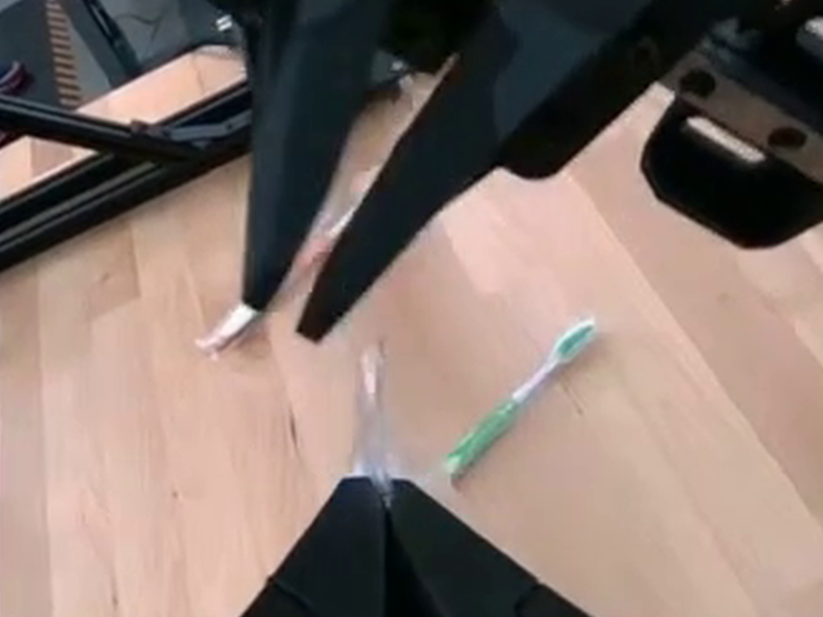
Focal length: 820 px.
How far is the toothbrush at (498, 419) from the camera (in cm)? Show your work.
True size ≈ 12.8 cm
Endpoints: (446, 474), (593, 319)
Size in the image = √((593 - 446)² + (474 - 319)²) = 214 px
Distance from the camera = focal length × true size / size in the image = 820 × 12.8 / 214 = 49.0 cm
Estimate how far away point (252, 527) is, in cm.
50.3
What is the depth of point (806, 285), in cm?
45.8
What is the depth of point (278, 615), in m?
0.068
